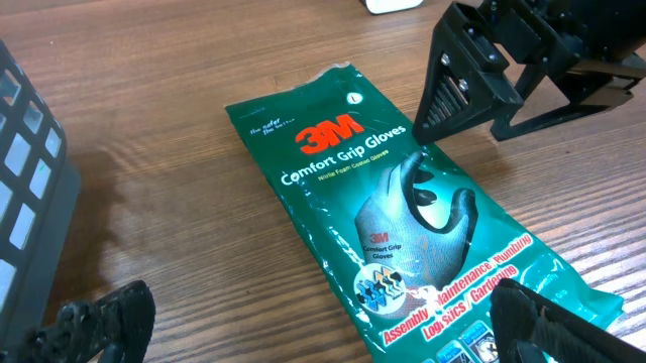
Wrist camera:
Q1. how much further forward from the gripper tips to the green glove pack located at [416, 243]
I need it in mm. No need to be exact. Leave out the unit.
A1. 105

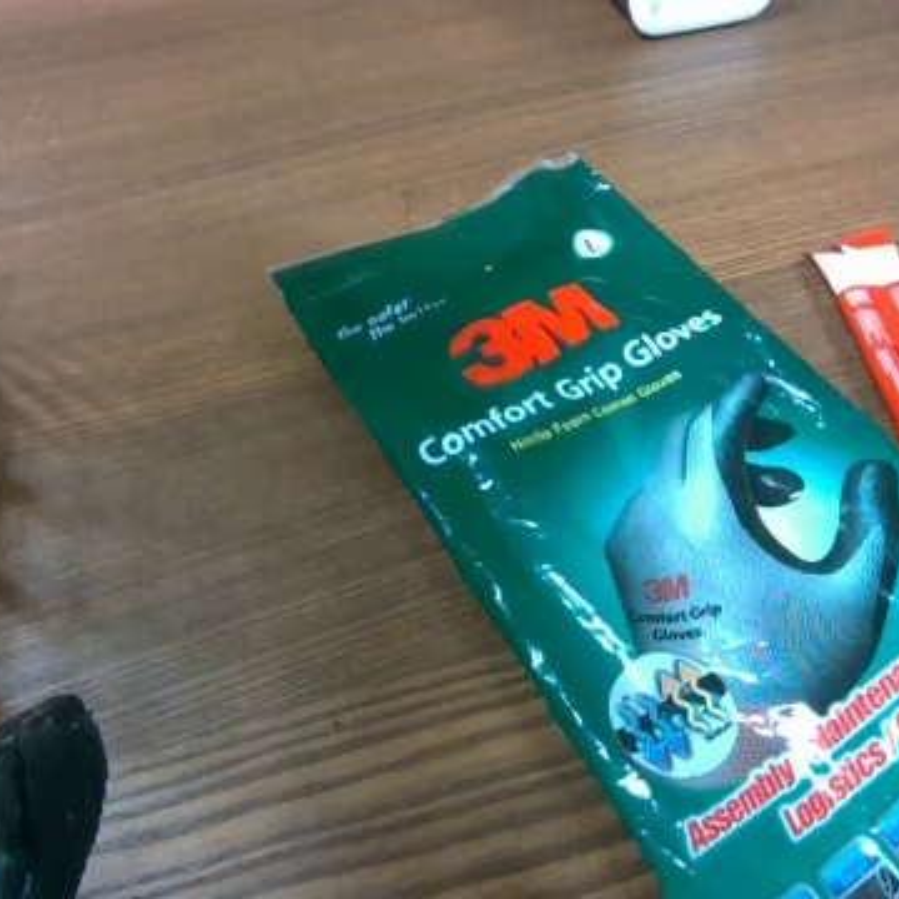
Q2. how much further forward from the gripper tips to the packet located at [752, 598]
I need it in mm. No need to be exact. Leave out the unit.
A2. 107

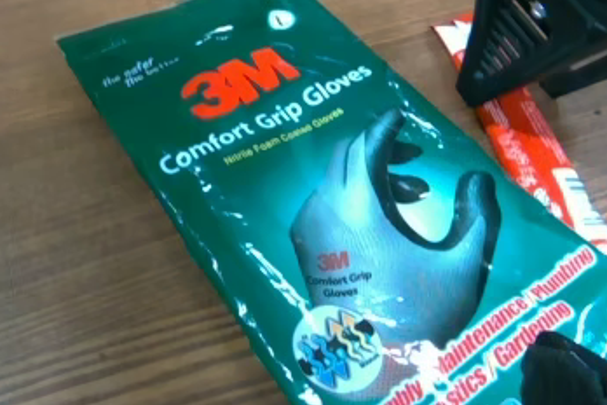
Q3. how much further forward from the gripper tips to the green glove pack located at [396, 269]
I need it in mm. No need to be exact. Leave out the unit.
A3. 106

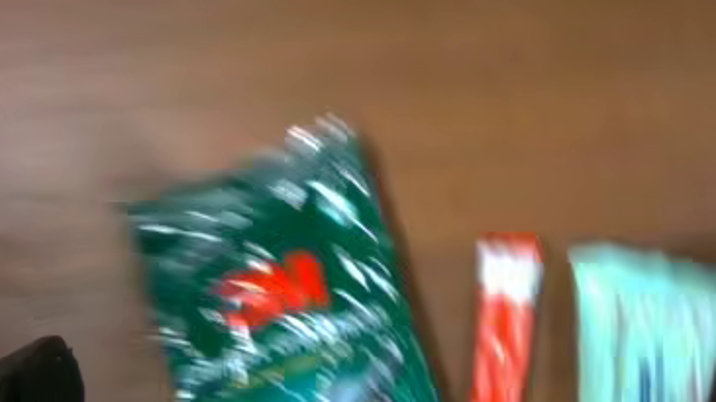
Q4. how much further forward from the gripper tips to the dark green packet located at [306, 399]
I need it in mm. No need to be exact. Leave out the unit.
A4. 179

